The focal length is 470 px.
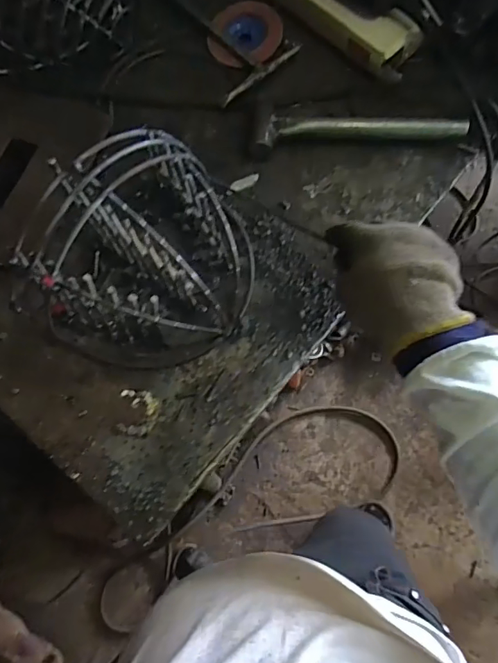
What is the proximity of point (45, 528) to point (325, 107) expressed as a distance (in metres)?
1.234

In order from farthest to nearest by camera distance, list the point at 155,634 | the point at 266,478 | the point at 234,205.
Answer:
the point at 266,478
the point at 234,205
the point at 155,634

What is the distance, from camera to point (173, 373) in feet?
1.537

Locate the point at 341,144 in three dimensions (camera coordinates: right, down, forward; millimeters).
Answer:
(107, -217, 560)

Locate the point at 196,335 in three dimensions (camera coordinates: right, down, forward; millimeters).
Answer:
(-54, 5, 485)

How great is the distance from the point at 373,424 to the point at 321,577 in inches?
38.87

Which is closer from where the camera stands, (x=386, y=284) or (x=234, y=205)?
(x=386, y=284)

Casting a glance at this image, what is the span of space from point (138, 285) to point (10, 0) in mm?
337

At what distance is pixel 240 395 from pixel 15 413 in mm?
218

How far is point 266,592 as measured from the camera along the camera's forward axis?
0.328 metres

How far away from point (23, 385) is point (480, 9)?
63.2cm

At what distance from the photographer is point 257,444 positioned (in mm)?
1311

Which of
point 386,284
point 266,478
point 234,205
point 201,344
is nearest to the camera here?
point 386,284

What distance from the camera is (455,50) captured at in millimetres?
555

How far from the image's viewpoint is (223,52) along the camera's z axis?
611 mm

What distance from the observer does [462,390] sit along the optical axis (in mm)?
328

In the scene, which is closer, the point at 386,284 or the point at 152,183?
the point at 386,284

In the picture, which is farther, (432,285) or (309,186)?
(309,186)

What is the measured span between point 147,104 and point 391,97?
0.982 ft

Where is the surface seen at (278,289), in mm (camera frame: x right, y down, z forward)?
(31, -44, 503)

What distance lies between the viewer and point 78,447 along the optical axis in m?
0.438

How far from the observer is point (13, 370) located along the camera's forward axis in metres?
0.465

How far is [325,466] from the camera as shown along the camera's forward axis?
4.233 feet
